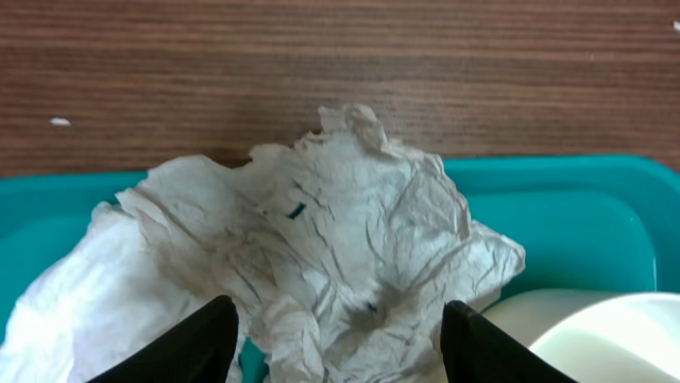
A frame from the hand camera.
More than 50 mm between the camera and pixel x=64, y=312? (yes/no)
yes
Let me know the depth of pixel x=463, y=239. Roughly is fine.
129 mm
Work out how far pixel x=77, y=116 is from pixel x=463, y=239. Roughly is fine.
156 mm
